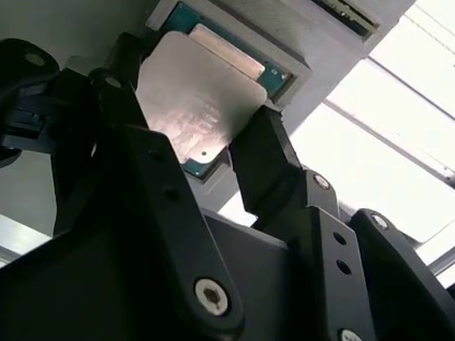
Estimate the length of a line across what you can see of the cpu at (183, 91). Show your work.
True size ≈ 4.3 cm
Edges: (146, 59), (234, 136)
Size in the image = √((234 − 146)² + (136 − 59)²) = 117 px
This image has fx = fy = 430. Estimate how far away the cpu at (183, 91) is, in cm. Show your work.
Distance = focal length × true size ÷ size in the image = 430 × 4.3 ÷ 117 = 15.8 cm
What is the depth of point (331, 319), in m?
0.07
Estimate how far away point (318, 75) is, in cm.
15.7
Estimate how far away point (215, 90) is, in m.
0.15
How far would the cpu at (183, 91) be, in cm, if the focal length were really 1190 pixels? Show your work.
Distance = focal length × true size ÷ size in the image = 1190 × 4.3 ÷ 117 = 43.7 cm
